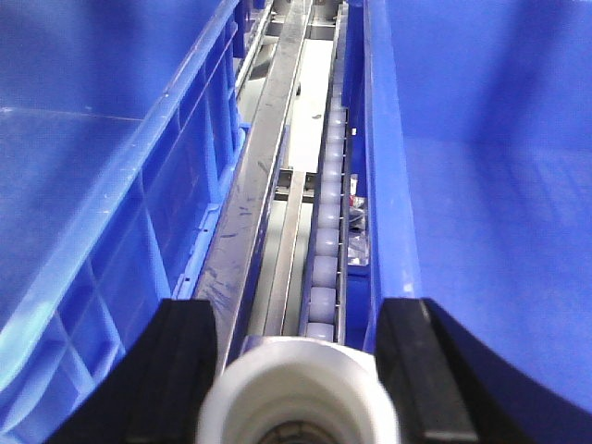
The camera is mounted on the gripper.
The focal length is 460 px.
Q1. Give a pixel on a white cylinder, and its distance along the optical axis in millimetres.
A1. (297, 389), 94 millimeters

